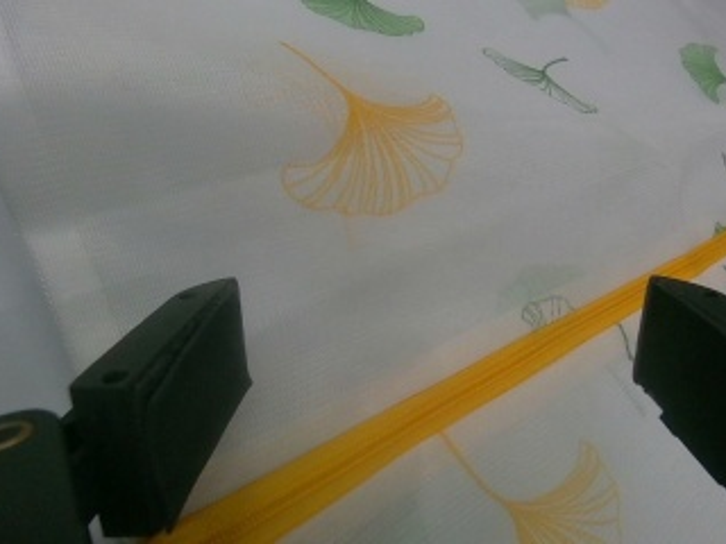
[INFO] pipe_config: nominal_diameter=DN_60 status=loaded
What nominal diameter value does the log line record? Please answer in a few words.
DN_60
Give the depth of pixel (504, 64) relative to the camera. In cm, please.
21.3 cm
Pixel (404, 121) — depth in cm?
17.6 cm
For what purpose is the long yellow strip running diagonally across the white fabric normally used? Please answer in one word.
Fastening
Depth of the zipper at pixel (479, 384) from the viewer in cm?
13.9 cm
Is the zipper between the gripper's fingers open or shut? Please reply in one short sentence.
The visible part of the zipper is shut.
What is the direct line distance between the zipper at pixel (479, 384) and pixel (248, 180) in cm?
8.9 cm
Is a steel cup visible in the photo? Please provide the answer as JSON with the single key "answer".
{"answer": "no"}
